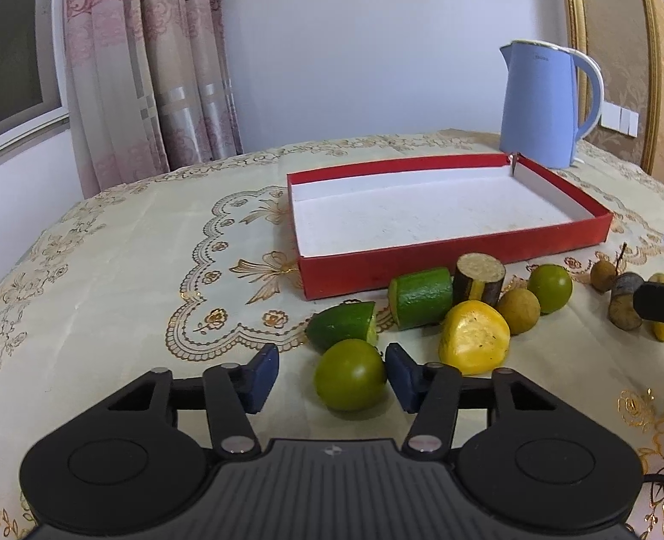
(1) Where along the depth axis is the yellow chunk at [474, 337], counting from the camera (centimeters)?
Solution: 15.8 cm.
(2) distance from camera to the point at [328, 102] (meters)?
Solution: 1.120 m.
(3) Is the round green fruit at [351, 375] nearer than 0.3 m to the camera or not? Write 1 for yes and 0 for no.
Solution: 1
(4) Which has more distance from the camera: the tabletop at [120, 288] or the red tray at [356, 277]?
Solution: The tabletop.
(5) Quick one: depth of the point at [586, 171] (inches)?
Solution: 17.2 in.
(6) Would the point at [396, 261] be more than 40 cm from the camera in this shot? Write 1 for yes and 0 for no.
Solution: 0
